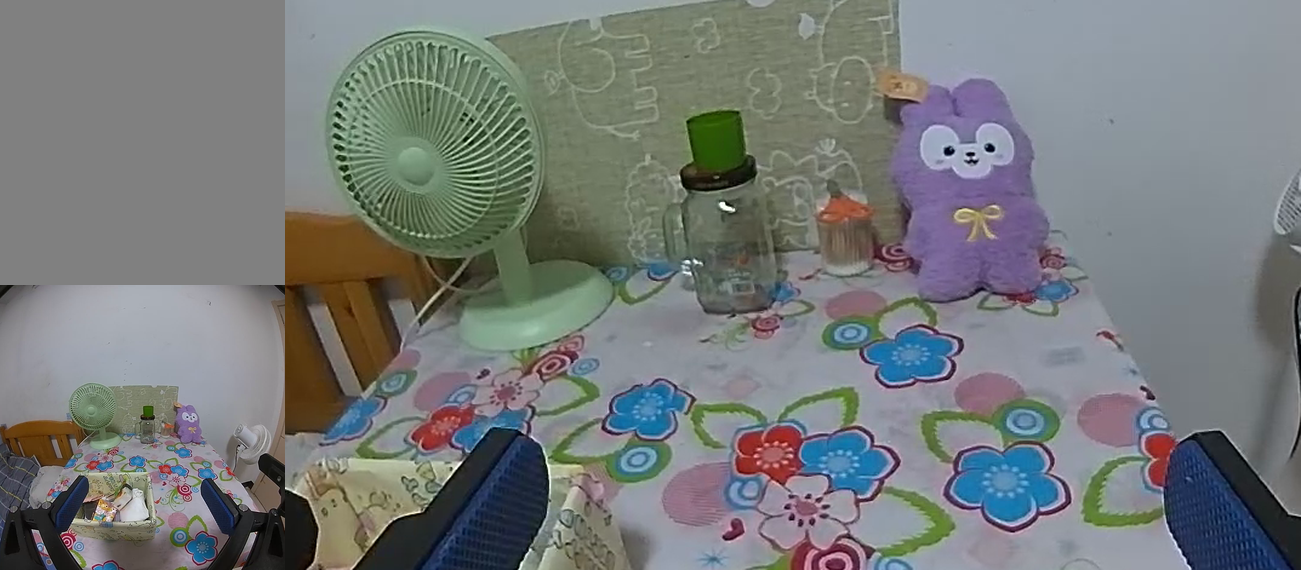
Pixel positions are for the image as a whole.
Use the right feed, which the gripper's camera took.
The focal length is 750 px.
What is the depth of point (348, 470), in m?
0.361
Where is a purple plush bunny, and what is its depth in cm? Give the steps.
Position in the image: (974, 189)
Edges: (897, 194), (1032, 173)
Size in pixels = √((1032 − 897)² + (194 − 173)²) = 137 px
True size ≈ 13.3 cm
Distance from the camera = focal length × true size ÷ size in pixels = 750 × 13.3 ÷ 137 = 72.8 cm
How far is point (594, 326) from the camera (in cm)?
70.8
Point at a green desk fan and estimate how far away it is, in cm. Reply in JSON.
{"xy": [440, 182], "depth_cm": 56.9}
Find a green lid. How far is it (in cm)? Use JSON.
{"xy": [714, 142], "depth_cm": 66.5}
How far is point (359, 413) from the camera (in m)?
0.581
